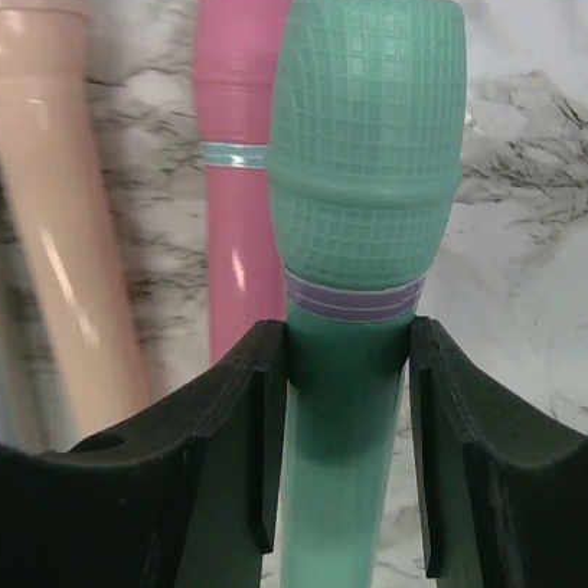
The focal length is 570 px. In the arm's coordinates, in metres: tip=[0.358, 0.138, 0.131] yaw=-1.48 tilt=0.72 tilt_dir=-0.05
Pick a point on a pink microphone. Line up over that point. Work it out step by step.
Pink microphone: at (244, 7)
Where the gripper would land: (351, 334)
Gap right in the image ~ -0.031 m
Gap up in the image ~ 0.100 m
Image right, in the arm's axes = (cos(yaw), sin(yaw)) = (cos(-1.48), sin(-1.48)) = (0.091, -0.996)
Image up, in the arm's axes = (-sin(yaw), cos(yaw)) = (0.996, 0.091)
Move = gap right * image right + gap up * image up = -0.031 * (0.091, -0.996) + 0.100 * (0.996, 0.091) = (0.097, 0.040) m
Goal = tip + move = (0.358, 0.138) + (0.097, 0.040) = (0.455, 0.178) m
Length of the move = sqrt(0.097**2 + 0.040**2) = 0.105 m
Already lined up (within 0.02 m)? 0.105 >= 0.02, so no
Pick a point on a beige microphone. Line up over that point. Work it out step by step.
Beige microphone: at (10, 7)
Where the gripper would land: (351, 334)
Gap right in the image ~ -0.109 m
Gap up in the image ~ 0.098 m
Image right, in the arm's axes = (cos(yaw), sin(yaw)) = (cos(-1.48), sin(-1.48)) = (0.091, -0.996)
Image up, in the arm's axes = (-sin(yaw), cos(yaw)) = (0.996, 0.091)
Move = gap right * image right + gap up * image up = -0.109 * (0.091, -0.996) + 0.098 * (0.996, 0.091) = (0.088, 0.117) m
Goal = tip + move = (0.358, 0.138) + (0.088, 0.117) = (0.446, 0.255) m
Length of the move = sqrt(0.088**2 + 0.117**2) = 0.146 m
Already lined up (within 0.02 m)? 0.146 >= 0.02, so no
